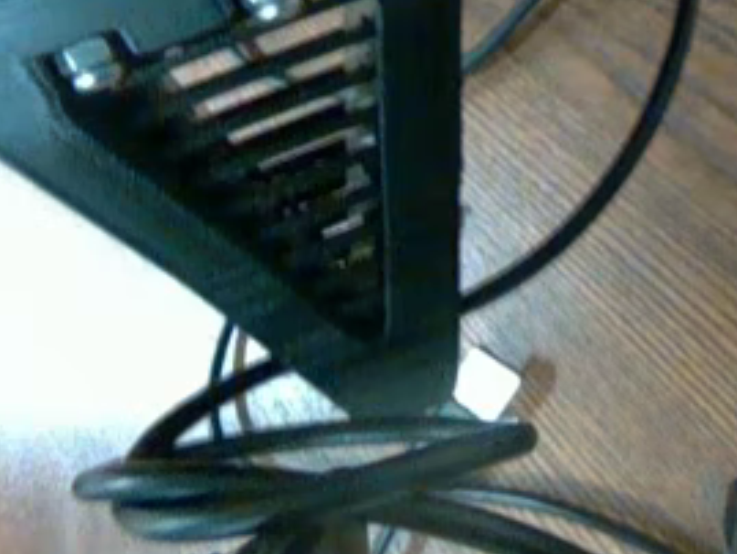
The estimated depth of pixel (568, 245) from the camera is 7.7in.
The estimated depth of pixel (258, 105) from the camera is 4.3in.
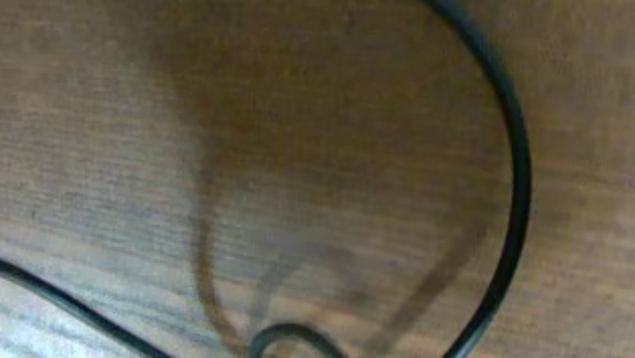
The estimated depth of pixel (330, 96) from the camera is 5.8in.
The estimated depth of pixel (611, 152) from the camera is 4.8in.
